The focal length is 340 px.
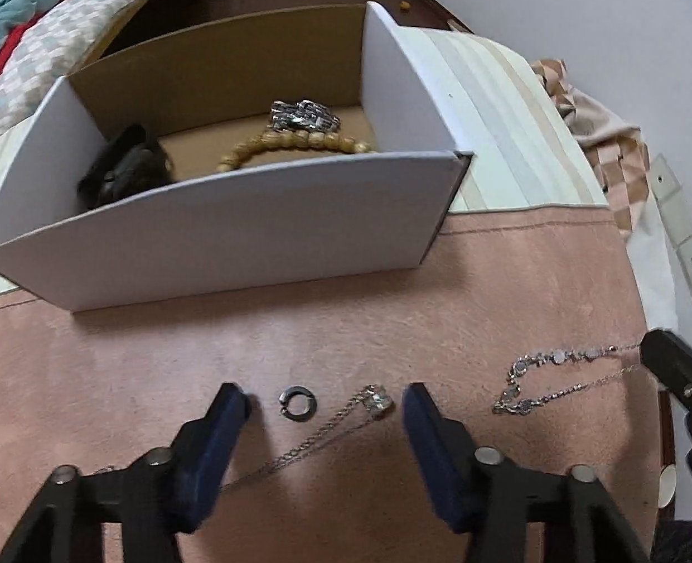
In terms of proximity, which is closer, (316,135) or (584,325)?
(584,325)

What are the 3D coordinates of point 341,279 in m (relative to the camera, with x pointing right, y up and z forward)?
(-0.002, 0.001, 0.145)

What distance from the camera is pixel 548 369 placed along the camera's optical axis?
13.1 centimetres

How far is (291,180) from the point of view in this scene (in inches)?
3.31

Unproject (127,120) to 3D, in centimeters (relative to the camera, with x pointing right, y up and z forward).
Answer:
(-13.0, 10.1, 16.0)

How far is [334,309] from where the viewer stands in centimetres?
13.9

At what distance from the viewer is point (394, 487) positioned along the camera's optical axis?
11.2 cm

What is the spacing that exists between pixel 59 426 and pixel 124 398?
4.6 centimetres

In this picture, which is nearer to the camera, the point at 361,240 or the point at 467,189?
the point at 361,240

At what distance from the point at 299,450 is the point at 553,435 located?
0.11 m

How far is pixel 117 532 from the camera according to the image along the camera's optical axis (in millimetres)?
94

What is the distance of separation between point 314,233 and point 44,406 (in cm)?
16.0

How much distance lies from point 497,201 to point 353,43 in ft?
0.37

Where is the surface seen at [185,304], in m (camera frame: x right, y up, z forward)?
(-0.070, -0.010, 0.138)

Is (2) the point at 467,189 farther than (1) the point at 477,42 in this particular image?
No

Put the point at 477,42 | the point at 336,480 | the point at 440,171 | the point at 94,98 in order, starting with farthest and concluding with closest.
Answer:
1. the point at 477,42
2. the point at 94,98
3. the point at 336,480
4. the point at 440,171

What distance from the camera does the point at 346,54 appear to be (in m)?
0.16

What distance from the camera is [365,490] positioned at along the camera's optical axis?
4.37 inches

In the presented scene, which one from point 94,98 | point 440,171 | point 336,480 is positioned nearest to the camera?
point 440,171

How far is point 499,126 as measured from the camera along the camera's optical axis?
190 millimetres

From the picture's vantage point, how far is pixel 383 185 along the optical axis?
92 millimetres

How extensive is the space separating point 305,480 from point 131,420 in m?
0.08

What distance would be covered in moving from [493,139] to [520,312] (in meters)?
0.11
